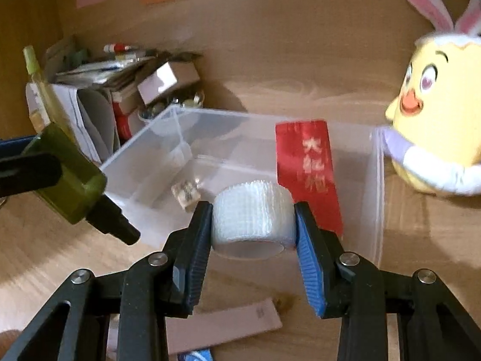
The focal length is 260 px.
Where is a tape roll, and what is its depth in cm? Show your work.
Pixel: (254, 216)
Opposite edges: (212, 220), (294, 220)
Apparent span = 294 - 212 = 82 px
True span ~ 3.4 cm
Depth = focal length * true span / apparent span = 260 * 3.4 / 82 = 10.8 cm
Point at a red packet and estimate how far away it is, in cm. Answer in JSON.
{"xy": [303, 145], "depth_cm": 25.7}
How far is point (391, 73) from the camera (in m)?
0.320
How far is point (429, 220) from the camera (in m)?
0.226
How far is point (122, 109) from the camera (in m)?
0.373
